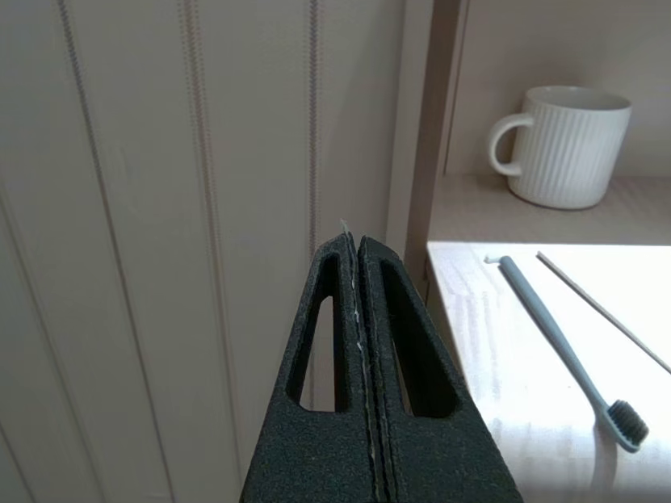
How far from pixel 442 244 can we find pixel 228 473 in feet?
2.102

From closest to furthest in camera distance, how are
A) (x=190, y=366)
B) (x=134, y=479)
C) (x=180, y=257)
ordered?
1. (x=180, y=257)
2. (x=190, y=366)
3. (x=134, y=479)

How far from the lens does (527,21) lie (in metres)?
0.532

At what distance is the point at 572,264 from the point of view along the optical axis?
0.453 m

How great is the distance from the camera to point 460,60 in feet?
1.794

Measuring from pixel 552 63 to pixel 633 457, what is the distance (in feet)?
1.315

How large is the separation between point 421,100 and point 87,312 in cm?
52.0

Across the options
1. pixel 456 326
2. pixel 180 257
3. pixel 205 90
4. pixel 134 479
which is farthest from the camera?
pixel 134 479

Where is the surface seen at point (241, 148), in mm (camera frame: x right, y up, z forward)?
(-105, 114, 590)

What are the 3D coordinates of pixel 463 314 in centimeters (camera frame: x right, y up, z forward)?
(9.4, -4.7, 39.3)

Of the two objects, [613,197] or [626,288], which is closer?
[626,288]

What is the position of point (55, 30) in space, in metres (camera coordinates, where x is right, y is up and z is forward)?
(-0.271, 0.215, 0.504)

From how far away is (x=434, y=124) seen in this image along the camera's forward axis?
0.405m

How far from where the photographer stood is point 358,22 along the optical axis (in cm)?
52.3

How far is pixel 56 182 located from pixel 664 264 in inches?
24.09

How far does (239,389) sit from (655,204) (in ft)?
1.918

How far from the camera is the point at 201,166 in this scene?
0.595m

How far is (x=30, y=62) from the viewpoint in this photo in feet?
1.696

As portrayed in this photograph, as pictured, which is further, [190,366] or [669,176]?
[190,366]

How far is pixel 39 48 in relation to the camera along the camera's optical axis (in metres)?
0.511

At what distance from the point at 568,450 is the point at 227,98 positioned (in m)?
0.450

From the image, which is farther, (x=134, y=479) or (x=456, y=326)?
(x=134, y=479)

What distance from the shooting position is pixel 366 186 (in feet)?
2.025
